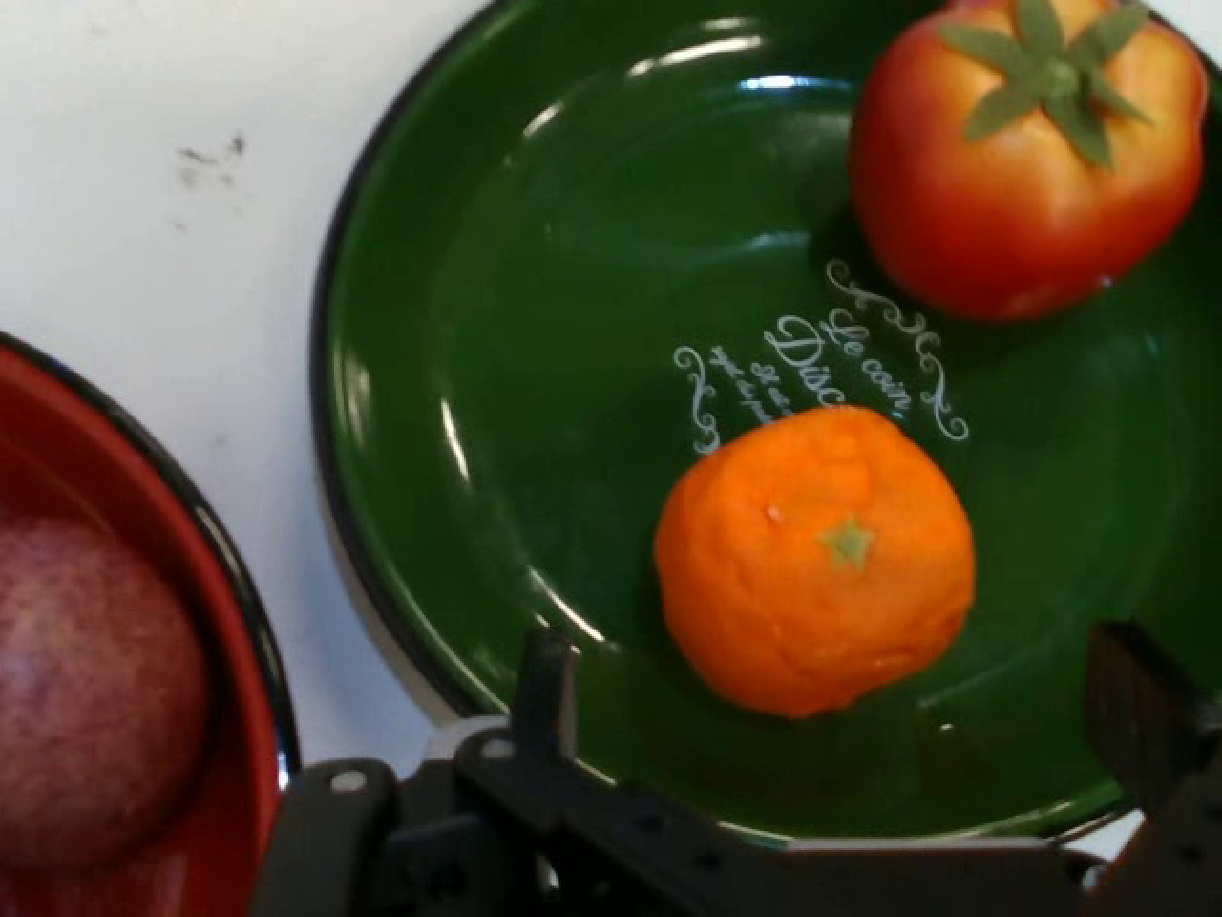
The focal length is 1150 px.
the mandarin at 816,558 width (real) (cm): 6.2
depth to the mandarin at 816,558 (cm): 21.1
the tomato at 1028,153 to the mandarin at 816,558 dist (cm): 9.2
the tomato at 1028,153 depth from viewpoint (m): 0.230
